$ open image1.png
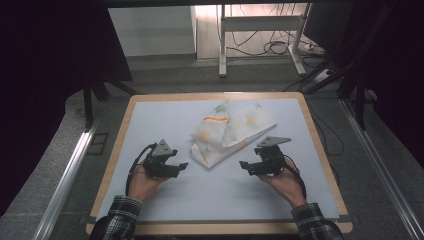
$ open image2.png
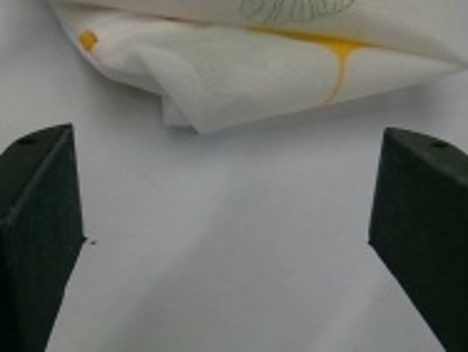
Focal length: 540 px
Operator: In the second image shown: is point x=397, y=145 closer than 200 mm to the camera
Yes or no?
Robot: yes
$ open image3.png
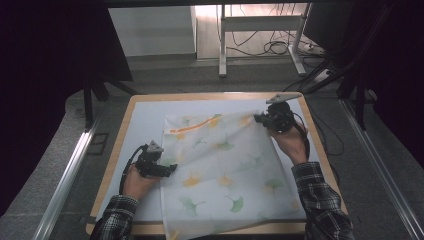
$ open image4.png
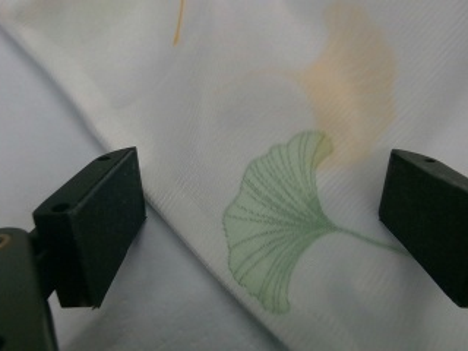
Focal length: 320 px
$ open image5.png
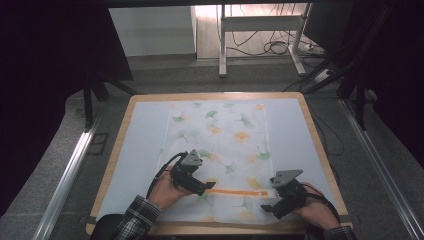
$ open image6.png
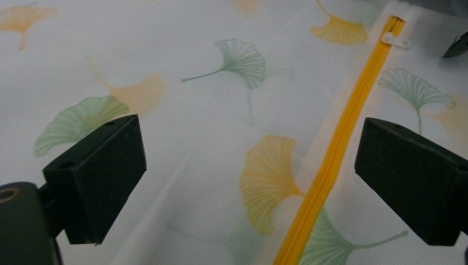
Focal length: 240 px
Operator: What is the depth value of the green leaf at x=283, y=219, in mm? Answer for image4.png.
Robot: Looks like 92 mm.
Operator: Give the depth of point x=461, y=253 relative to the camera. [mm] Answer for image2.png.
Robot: It's about 84 mm away.
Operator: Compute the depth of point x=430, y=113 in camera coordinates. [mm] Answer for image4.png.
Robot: It's roughly 103 mm from the lens.
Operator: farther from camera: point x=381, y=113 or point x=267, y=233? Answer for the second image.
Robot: Point x=381, y=113 is further.
